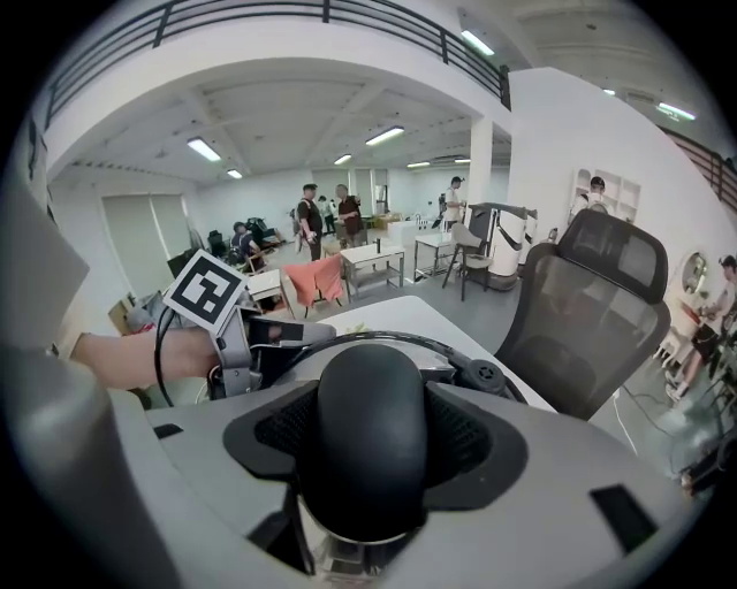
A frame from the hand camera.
I want the one farther from the camera, the spot at (432, 143) or the spot at (489, 319). The spot at (432, 143)
Give an estimate of the distance between the spot at (445, 238) and the spot at (241, 356). Roughly is fine. Approximately 2.6 m
Which one is farther, camera-wise: the spot at (493, 316) or the spot at (241, 356)? The spot at (493, 316)
